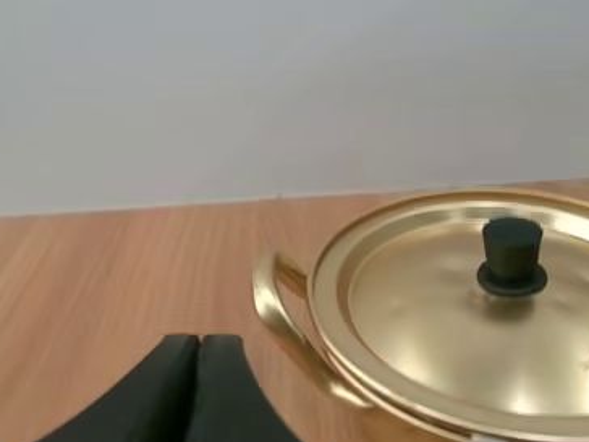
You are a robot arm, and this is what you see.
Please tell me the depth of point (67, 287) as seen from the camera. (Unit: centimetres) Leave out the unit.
41.4
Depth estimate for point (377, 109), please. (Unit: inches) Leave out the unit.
18.6
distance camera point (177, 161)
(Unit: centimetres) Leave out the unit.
49.3
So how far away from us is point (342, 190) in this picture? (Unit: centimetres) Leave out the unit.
50.7
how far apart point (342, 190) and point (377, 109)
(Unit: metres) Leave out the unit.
0.072
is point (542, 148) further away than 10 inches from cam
yes
